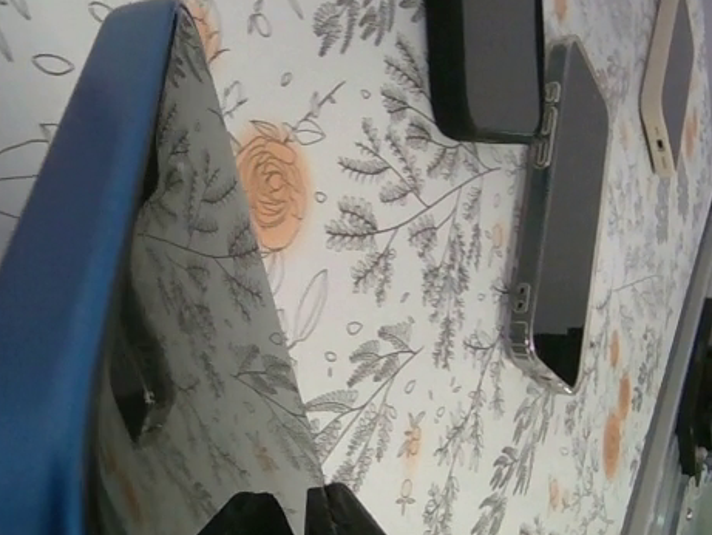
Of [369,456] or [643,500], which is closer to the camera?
[369,456]

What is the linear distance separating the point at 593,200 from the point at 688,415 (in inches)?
12.76

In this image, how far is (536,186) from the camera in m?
0.293

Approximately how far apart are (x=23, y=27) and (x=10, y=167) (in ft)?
0.076

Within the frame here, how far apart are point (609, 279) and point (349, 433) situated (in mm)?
282

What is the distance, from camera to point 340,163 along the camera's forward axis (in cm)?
17.8

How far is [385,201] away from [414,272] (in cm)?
2.8

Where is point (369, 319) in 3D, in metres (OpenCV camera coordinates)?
(0.003, 0.014, 0.190)

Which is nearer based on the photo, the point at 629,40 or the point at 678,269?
the point at 629,40

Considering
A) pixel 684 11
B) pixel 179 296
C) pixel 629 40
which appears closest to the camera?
pixel 179 296

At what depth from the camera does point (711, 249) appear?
2.555ft

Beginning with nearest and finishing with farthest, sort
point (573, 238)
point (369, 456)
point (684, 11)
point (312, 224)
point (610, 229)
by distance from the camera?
point (312, 224) → point (369, 456) → point (573, 238) → point (610, 229) → point (684, 11)

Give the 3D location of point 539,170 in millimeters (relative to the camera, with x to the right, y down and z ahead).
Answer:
(74, -40, 296)

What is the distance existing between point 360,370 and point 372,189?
0.166 ft

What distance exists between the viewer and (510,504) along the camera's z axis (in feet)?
0.925

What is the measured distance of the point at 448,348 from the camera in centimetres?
23.3

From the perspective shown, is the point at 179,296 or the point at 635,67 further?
the point at 635,67

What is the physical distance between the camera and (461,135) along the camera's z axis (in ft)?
0.757

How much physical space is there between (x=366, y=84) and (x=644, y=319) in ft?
1.231

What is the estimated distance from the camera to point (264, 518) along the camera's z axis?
0.283 feet

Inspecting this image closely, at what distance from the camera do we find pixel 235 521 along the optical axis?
82mm

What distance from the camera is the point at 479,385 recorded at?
0.255m

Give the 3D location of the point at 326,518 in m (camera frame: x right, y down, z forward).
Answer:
(-0.004, 0.030, 0.079)
